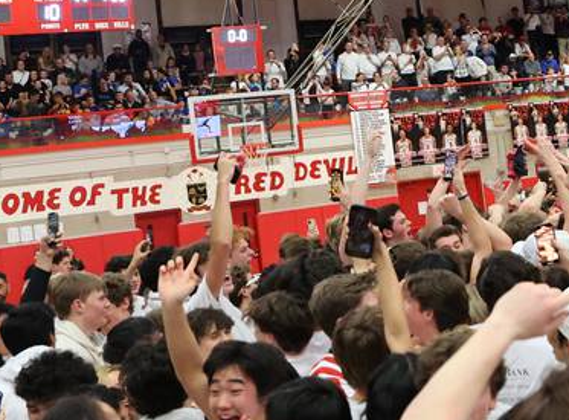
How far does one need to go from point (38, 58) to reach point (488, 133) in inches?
352

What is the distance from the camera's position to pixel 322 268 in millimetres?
5608

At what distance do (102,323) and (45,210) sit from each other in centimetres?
1157

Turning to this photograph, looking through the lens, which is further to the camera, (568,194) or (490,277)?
(568,194)

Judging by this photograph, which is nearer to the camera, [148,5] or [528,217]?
[528,217]

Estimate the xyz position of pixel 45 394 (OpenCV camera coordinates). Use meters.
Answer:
(-0.87, 0.68, 3.83)

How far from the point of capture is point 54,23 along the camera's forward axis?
46.1 feet

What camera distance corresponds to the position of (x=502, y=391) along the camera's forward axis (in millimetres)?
3360

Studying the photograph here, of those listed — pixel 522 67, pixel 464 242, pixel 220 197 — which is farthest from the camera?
pixel 522 67

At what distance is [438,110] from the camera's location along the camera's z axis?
19400 mm

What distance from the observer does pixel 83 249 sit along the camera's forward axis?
1730cm

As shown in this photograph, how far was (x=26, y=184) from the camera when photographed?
16961mm

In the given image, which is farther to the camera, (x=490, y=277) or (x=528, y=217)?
(x=528, y=217)

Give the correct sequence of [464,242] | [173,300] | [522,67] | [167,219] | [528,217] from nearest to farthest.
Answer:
[173,300]
[528,217]
[464,242]
[167,219]
[522,67]

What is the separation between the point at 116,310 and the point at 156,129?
11598 millimetres

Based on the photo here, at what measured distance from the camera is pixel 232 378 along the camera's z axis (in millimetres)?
3340

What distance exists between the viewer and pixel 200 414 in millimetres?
3720

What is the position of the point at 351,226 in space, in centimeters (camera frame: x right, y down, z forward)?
(27, 7, 399)

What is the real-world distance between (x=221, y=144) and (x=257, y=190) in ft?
7.70

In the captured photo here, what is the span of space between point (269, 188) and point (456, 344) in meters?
15.1

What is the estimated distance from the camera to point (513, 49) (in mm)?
22563

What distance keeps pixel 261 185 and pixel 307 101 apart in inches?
68.1

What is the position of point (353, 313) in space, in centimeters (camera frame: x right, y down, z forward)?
(25, 37, 362)
